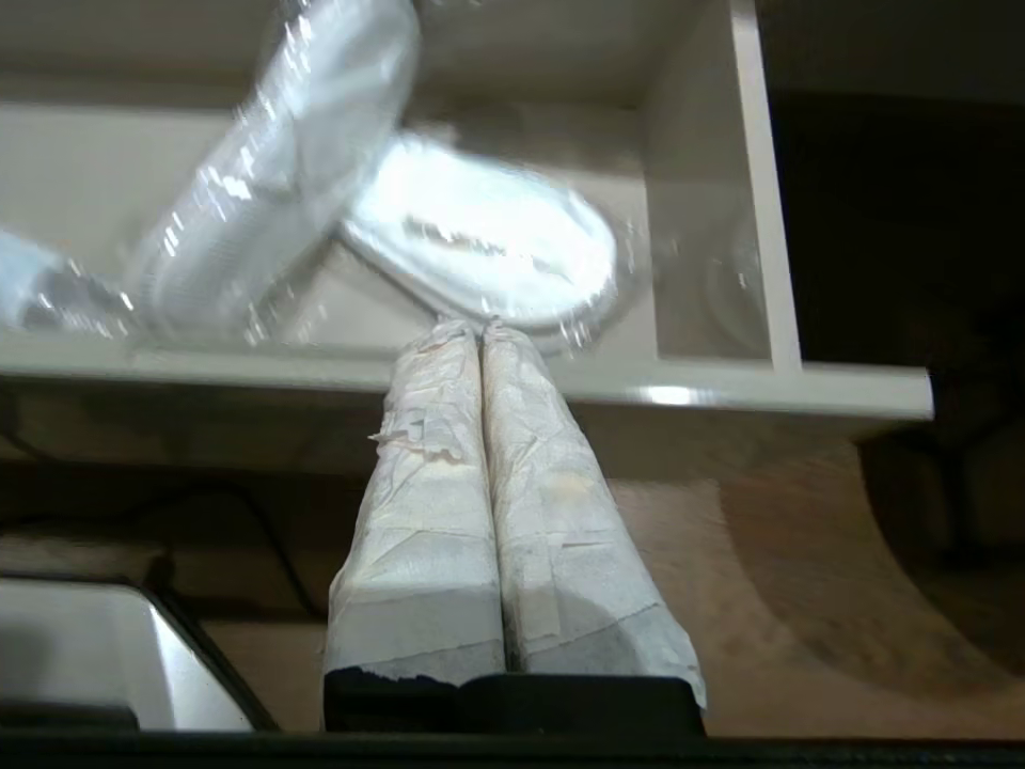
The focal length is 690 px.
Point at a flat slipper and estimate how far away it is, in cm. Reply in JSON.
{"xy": [488, 241], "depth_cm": 47.4}
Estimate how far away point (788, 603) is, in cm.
84.4
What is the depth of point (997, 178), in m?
1.025
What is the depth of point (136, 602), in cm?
57.6
